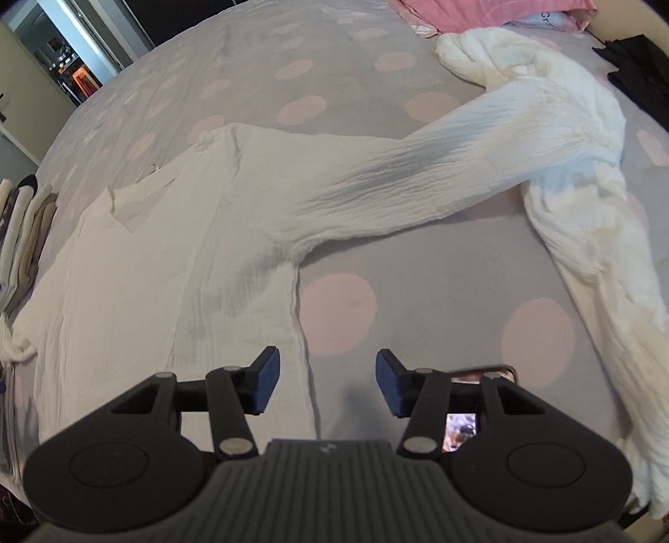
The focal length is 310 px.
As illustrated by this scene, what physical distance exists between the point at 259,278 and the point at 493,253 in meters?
0.215

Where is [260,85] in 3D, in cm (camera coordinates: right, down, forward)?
(-12.3, -34.5, 46.5)

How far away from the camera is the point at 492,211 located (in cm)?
26.2

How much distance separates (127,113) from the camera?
2.078 ft

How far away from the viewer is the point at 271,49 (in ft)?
1.767

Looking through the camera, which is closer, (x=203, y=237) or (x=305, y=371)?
(x=305, y=371)

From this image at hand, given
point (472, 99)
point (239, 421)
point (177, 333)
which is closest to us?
point (239, 421)

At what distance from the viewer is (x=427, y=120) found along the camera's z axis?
33.1cm

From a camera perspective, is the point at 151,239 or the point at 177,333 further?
the point at 151,239

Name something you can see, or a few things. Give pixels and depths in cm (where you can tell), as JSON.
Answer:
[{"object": "bed", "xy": [334, 309], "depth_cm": 26.3}, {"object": "pink pillow", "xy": [494, 10]}]

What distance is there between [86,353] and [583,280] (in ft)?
1.795

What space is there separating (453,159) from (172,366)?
13.15 inches

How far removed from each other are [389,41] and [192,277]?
1.706ft

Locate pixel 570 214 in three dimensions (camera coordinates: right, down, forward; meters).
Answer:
(0.203, -0.056, 0.203)

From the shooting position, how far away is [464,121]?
0.767 ft

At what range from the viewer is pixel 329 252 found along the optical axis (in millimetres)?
287

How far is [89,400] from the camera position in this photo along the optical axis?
0.923ft

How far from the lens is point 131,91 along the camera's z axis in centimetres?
73.5
